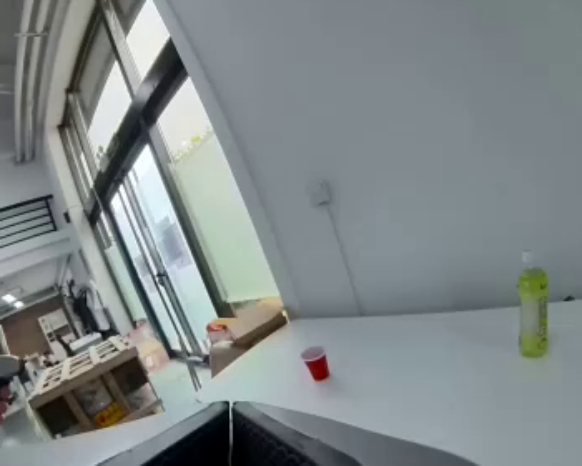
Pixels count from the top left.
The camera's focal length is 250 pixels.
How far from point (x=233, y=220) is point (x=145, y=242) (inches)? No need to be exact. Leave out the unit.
51

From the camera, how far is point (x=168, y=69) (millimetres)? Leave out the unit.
1553

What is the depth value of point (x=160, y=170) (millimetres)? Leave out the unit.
1901

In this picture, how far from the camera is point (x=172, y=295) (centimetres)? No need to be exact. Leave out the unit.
231

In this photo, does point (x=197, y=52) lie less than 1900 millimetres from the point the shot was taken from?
yes

